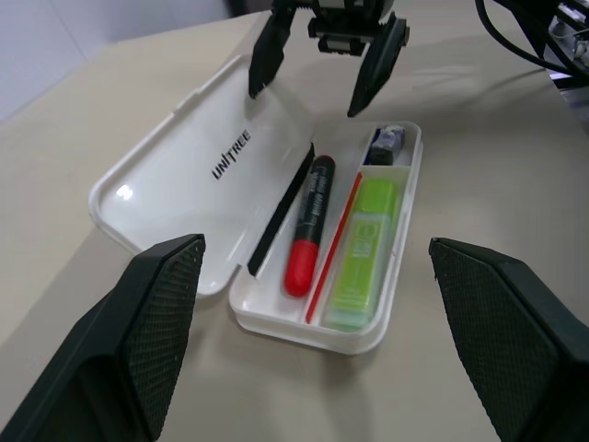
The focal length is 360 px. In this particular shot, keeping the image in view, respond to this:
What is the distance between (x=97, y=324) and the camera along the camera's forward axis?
6.0cm

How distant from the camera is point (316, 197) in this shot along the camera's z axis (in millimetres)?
251

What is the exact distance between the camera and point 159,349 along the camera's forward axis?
7.0 centimetres

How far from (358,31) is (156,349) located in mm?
249

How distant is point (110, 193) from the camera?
0.180 meters

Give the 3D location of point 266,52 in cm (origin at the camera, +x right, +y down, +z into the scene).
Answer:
(-1.9, -11.6, 24.8)

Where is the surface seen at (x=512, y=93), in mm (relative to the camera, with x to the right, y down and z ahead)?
(191, -114, 316)

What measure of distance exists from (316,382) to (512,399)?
0.389 feet

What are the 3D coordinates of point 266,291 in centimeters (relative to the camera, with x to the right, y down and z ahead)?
(-1.7, 4.2, 22.2)

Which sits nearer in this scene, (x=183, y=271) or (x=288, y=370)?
(x=183, y=271)

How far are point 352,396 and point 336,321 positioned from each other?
36 mm

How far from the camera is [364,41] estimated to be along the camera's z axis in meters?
0.254

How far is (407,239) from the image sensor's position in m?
0.224

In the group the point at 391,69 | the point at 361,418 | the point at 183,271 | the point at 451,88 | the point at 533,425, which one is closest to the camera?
the point at 533,425

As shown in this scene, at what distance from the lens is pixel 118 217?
18.0 centimetres

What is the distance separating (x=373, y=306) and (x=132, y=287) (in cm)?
14.5

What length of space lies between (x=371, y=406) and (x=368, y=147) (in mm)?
191

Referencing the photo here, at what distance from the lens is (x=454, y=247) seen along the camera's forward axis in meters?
0.090

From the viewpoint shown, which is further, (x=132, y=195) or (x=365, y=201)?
(x=365, y=201)

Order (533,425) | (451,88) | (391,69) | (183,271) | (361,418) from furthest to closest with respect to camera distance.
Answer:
(451,88) → (391,69) → (361,418) → (183,271) → (533,425)

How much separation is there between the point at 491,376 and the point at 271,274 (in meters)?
0.167

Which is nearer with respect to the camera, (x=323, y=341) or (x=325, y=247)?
(x=323, y=341)

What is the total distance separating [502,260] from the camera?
7.5cm
